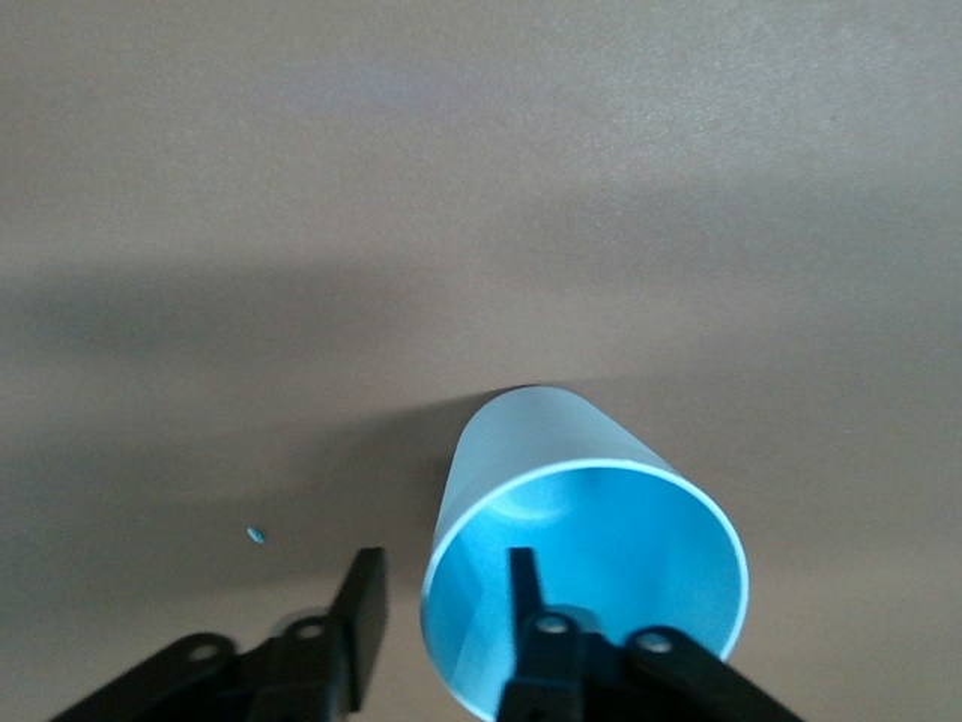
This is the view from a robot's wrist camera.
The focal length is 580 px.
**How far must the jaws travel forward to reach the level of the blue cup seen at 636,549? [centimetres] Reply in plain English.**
Along where the gripper points, the separation between its tips and the blue cup seen at 636,549 is 1.1 cm.

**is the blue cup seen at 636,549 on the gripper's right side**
Yes.

